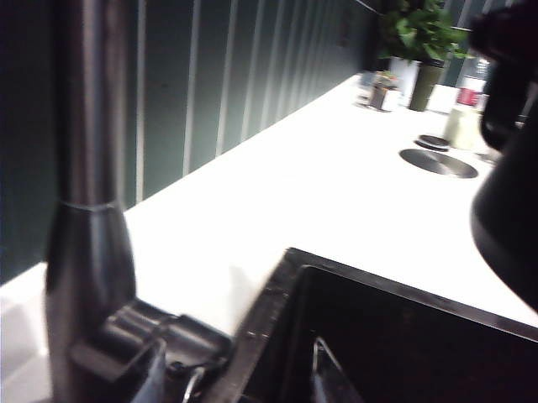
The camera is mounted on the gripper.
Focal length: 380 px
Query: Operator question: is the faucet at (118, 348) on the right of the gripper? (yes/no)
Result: no
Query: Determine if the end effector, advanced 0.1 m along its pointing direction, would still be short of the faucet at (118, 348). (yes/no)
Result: no
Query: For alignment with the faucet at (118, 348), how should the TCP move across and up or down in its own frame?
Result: left: 0.061 m, down: 0.061 m
